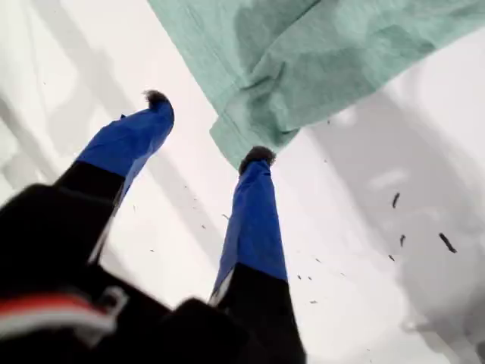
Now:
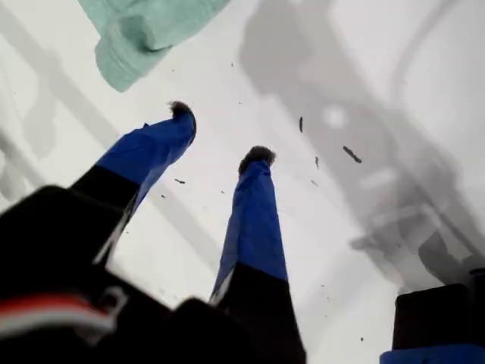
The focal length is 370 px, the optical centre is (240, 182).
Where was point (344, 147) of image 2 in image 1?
[440, 234]
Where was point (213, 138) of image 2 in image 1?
[282, 187]
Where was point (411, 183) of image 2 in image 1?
out of view
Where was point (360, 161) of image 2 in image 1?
[454, 251]
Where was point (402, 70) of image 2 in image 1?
out of view
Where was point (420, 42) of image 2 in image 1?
out of view
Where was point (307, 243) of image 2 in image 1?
[363, 309]
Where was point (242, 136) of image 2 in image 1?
[318, 193]
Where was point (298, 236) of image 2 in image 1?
[355, 300]
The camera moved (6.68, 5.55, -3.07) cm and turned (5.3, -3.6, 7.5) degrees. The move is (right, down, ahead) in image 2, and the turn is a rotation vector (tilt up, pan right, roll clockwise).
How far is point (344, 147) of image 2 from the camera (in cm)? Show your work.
Same point in image 1: (440, 234)
Lens distortion: small
Corrected for the turn = (440, 234) rotated by (-5.3, 3.6, -7.5) degrees = (482, 242)
Shift in x = 482 - 344 = 138 px
Pixels from centre = 482 - 240 = 242 px
Depth = (focal length * move right - pixels from centre * move ahead) / shift = (370 * 6.68 - 242 * (-3.07)) / 138 = (2471.6 - (-742.94)) / 138 = 3214.54 / 138 = 23.3 cm
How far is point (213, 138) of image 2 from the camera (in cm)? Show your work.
Same point in image 1: (282, 187)
Lens distortion: small
Corrected for the turn = (282, 187) rotated by (-5.3, 3.6, -7.5) degrees = (309, 214)
Shift in x = 309 - 213 = 96 px
Pixels from centre = 309 - 240 = 69 px
Depth = (focal length * move right - pixels from centre * move ahead) / shift = (370 * 6.68 - 69 * (-3.07)) / 96 = (2471.6 - (-211.83)) / 96 = 2683.43 / 96 = 28.0 cm
